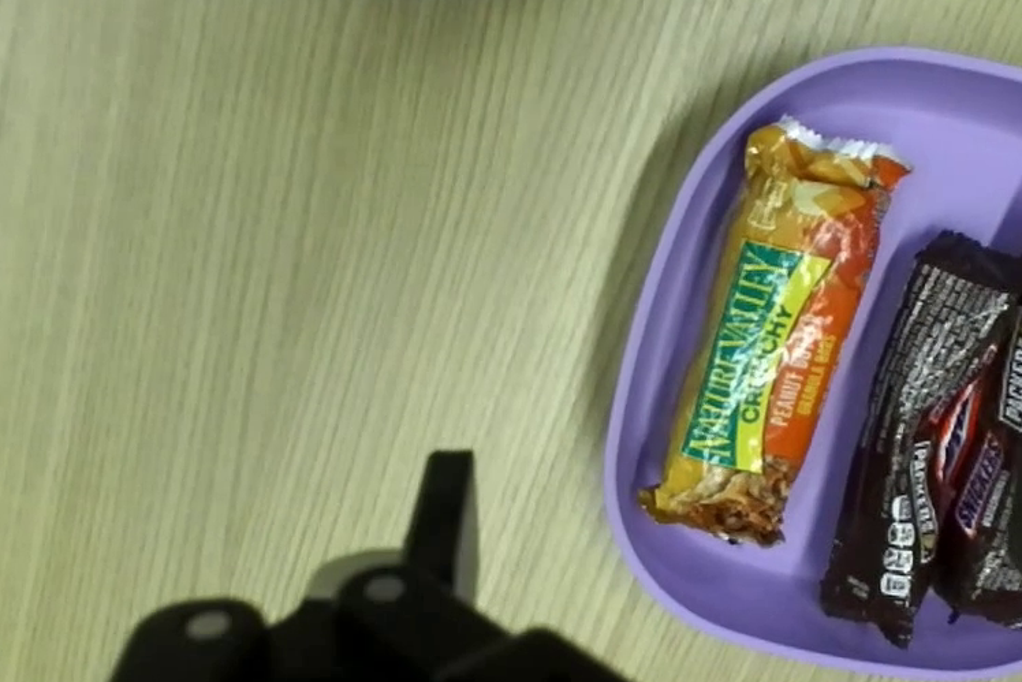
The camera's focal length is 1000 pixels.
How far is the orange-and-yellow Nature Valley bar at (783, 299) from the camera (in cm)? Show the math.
Actual size ~ 12.2 cm
Opposite edges: (713, 534), (831, 144)
Apparent size = sqrt((831 - 713)**2 + (534 - 144)**2) = 407 px
Depth = focal length * actual size / apparent size = 1000 * 12.2 / 407 = 30.0 cm
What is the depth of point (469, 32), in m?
0.282
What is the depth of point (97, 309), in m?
0.297
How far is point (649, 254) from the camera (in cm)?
30.6
